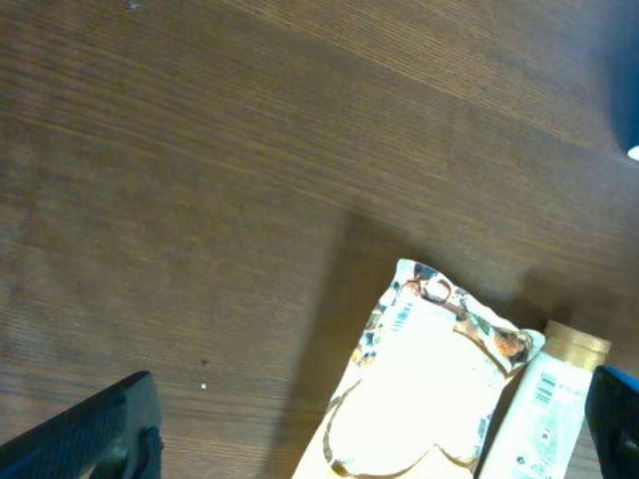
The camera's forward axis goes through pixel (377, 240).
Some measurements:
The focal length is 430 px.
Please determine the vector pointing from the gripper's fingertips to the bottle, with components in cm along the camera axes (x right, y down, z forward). 11.9, 12.1, 23.0
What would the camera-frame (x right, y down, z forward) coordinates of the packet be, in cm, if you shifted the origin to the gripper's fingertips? 4.8, 4.7, 21.2
